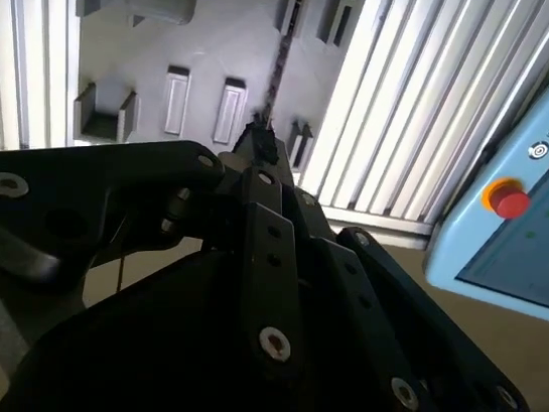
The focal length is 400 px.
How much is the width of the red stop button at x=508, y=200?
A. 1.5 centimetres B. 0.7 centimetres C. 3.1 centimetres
C. 3.1 centimetres
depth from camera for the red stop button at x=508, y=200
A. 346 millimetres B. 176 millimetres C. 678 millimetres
A. 346 millimetres
